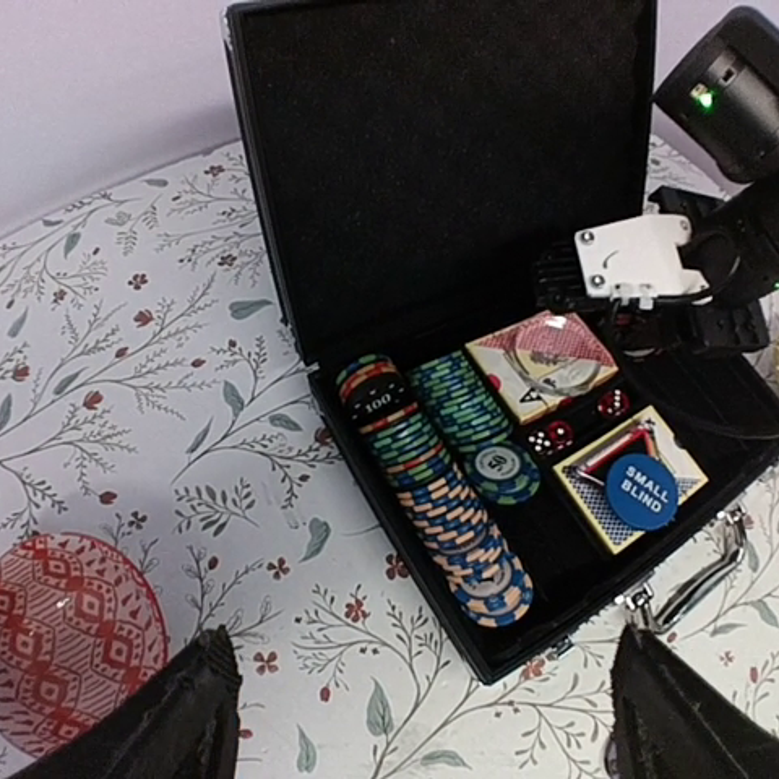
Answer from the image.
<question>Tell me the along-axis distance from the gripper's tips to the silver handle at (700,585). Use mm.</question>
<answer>162 millimeters</answer>
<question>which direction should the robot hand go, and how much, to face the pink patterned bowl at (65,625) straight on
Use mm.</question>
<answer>left: 200 millimeters and down: 141 millimeters</answer>
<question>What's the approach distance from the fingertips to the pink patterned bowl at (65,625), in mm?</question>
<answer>99 millimeters</answer>
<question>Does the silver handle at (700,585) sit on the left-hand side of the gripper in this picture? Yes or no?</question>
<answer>no</answer>
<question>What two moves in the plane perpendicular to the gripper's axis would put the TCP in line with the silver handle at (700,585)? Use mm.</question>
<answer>right: 177 millimeters and down: 164 millimeters</answer>
